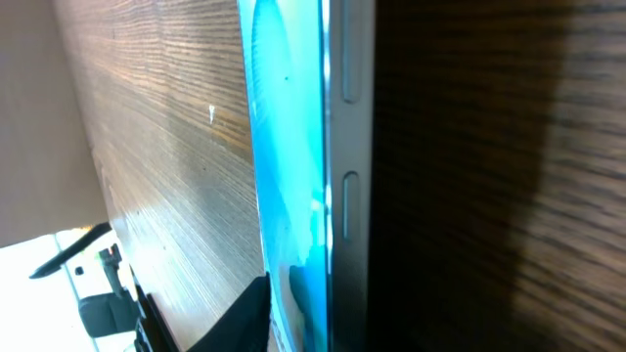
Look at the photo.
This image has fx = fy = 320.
The gap between the jaw tips and the phone located at 307,37 is about 71 millimetres.
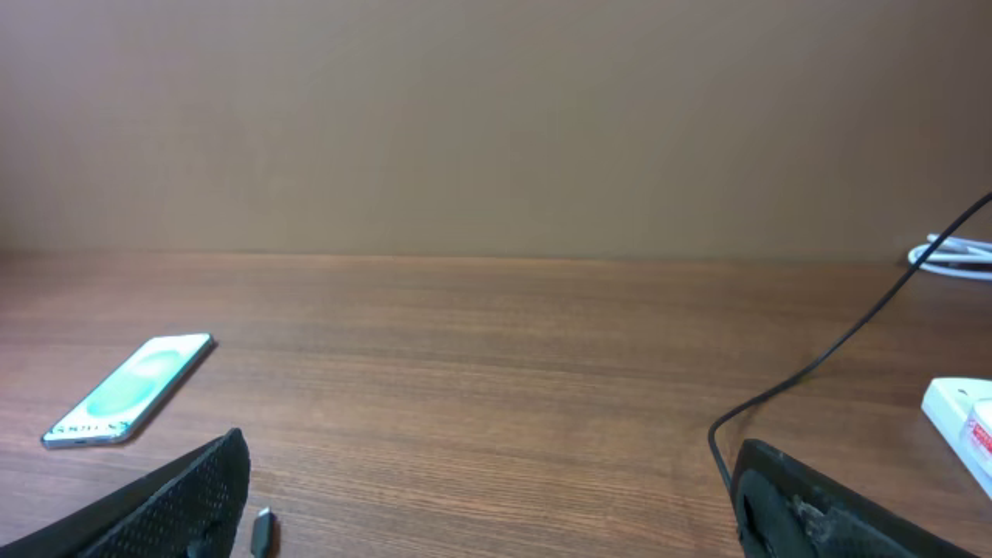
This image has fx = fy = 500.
The gap between the jaw tips and the phone located at 112,413 is about 437 millimetres.
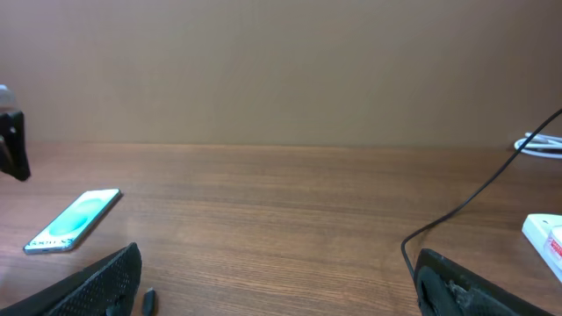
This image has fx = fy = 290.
The gap between the jaw tips and the phone located at 63,233 is about 437 millimetres.
